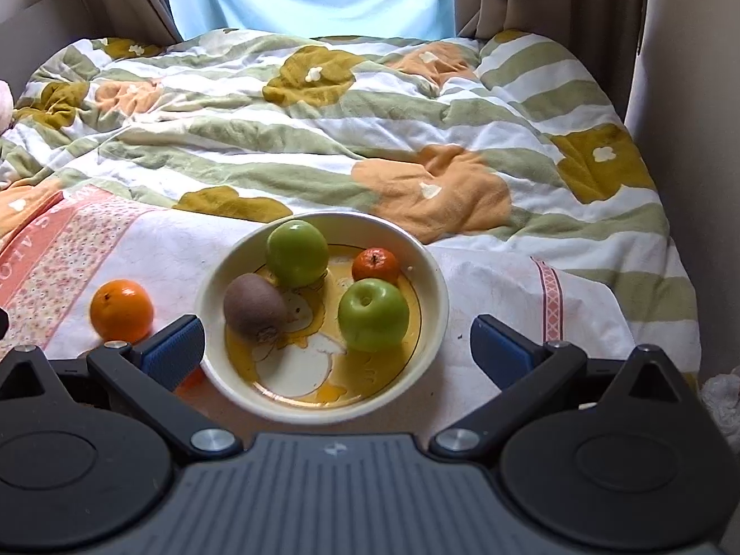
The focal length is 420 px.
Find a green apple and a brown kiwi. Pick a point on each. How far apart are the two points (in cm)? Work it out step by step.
Green apple: at (372, 311), depth ~ 28.2 cm
Brown kiwi: at (254, 309), depth ~ 31.0 cm
Gap in the image plane ~ 8.7 cm
Depth gap = 31.0 - 28.2 = 2.8 cm
Distance = sqrt(gap in the image plane**2 + depth gap**2) = sqrt(8.7**2 + 2.8**2) = 9.1 cm
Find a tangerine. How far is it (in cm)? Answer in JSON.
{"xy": [121, 311], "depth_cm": 31.7}
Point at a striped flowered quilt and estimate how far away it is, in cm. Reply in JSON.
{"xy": [496, 145], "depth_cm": 73.6}
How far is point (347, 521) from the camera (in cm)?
4.2
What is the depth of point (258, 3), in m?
1.46
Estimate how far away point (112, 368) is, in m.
0.08
